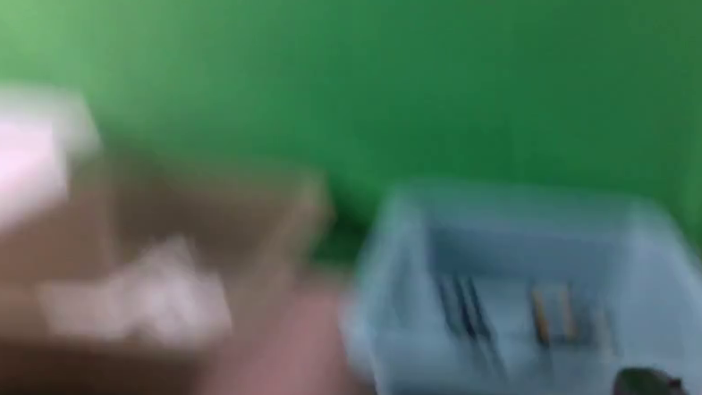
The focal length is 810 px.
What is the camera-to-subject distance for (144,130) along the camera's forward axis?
72.4 centimetres

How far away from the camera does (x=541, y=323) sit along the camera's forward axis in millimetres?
648

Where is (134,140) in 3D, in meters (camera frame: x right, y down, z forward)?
(-0.187, -0.049, 0.729)

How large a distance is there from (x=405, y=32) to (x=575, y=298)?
0.883 feet

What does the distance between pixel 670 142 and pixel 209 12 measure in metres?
0.394

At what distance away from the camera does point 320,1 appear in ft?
2.169

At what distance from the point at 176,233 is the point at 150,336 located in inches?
10.95

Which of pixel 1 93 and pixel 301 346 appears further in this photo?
pixel 1 93

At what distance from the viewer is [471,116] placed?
67.0 cm

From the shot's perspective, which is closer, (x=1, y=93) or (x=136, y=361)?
(x=136, y=361)

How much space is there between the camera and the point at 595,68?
2.094 ft

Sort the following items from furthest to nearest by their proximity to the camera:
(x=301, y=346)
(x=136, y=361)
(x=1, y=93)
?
(x=1, y=93) → (x=301, y=346) → (x=136, y=361)

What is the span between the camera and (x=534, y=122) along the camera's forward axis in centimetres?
66.3

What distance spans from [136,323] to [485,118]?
338mm

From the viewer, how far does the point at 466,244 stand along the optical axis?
0.683 m

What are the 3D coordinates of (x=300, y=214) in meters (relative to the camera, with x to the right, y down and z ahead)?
(-0.038, 0.013, 0.628)

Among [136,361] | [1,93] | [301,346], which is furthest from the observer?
[1,93]

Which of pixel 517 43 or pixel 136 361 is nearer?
pixel 136 361

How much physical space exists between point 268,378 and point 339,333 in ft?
0.261

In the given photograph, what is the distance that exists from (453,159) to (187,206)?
0.767ft

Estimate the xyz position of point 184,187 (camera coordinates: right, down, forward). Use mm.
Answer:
(-142, -9, 713)

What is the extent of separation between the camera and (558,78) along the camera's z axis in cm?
64.6

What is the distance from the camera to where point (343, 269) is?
2.405ft
